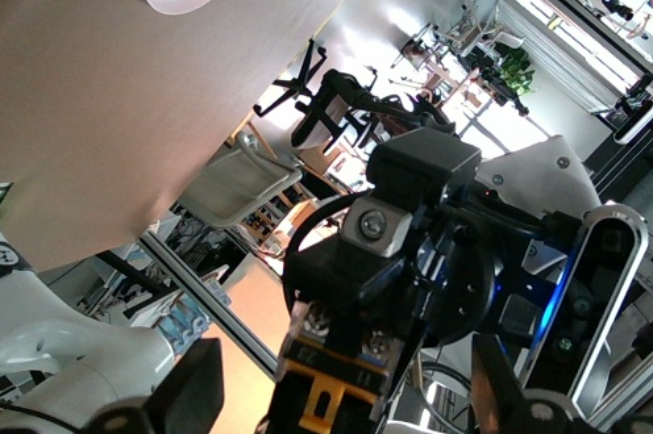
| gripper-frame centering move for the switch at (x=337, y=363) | Left 0.4in and down 1.7in |
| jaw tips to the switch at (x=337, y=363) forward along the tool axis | 3.0in |
